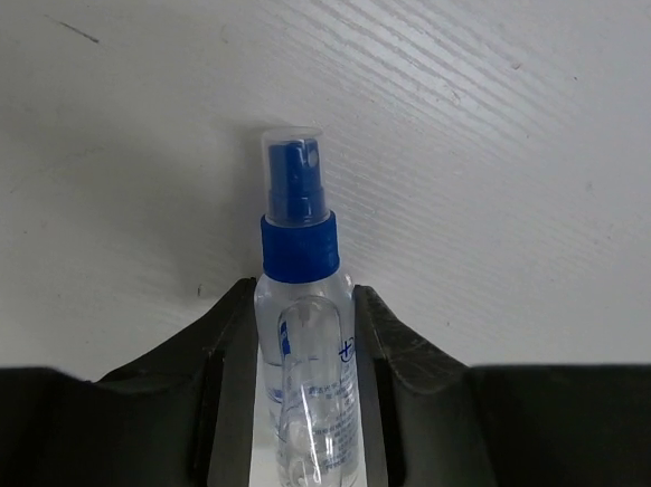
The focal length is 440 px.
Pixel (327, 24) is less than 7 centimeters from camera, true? No.
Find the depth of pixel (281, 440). About 15.1 centimeters.
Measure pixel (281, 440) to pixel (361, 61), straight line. About 12.6 centimeters.
